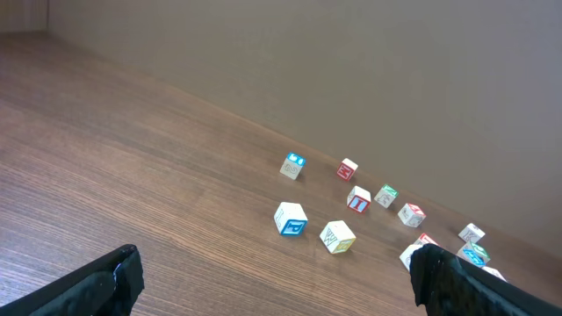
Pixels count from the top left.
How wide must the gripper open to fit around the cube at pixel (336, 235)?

Approximately 0.039m.

